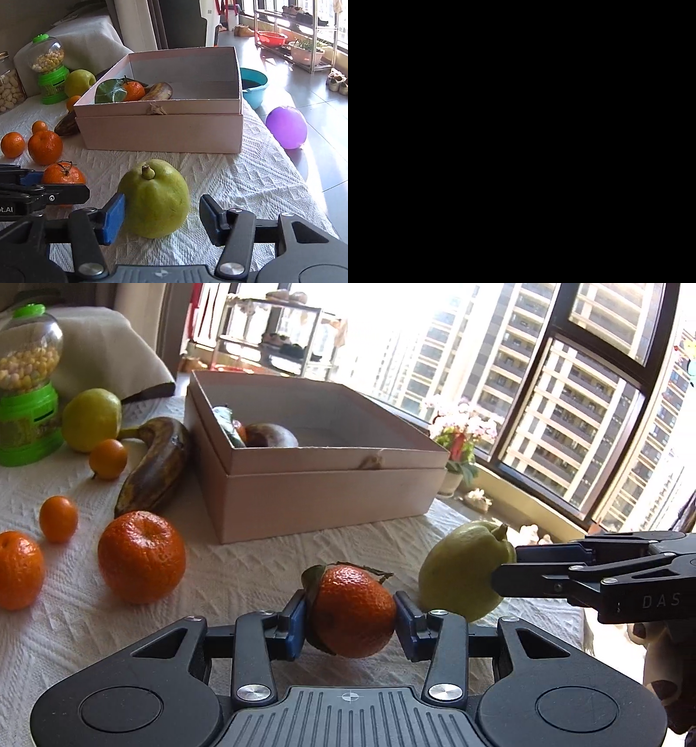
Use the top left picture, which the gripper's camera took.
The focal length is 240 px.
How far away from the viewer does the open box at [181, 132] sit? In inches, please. 10.3 in, roughly.
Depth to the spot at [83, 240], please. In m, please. 0.069 m or so.
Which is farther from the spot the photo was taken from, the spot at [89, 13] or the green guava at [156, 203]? Farther: the spot at [89, 13]
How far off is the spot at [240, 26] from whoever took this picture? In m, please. Somewhere near 2.837 m.
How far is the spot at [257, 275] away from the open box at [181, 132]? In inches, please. It comes to 8.4 in.
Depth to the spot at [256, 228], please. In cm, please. Somewhere near 8.4 cm.
